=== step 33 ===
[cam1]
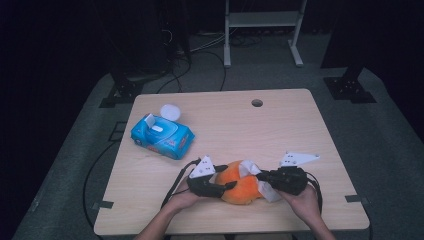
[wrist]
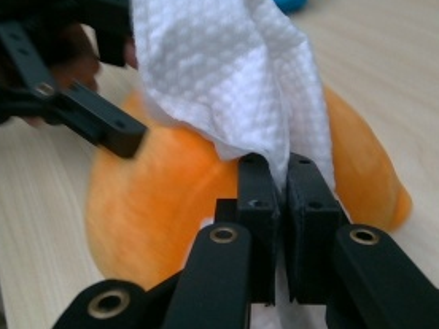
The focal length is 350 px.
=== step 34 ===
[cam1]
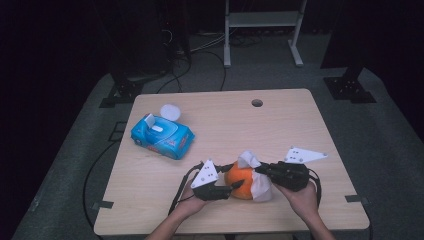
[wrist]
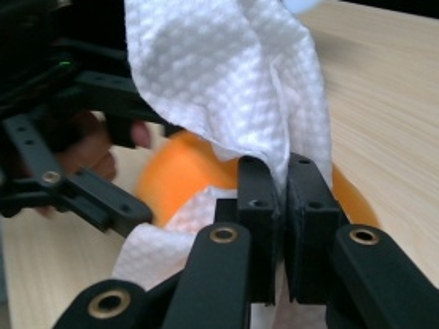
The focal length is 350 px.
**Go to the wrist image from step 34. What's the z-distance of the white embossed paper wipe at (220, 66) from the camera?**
It's roughly 9.8 centimetres from the lens.

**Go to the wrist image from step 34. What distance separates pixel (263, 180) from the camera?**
Approximately 8.5 centimetres.

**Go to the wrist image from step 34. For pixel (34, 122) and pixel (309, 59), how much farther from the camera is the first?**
The gap is 6.4 centimetres.

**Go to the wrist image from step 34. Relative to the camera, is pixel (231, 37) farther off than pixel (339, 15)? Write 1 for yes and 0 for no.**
0

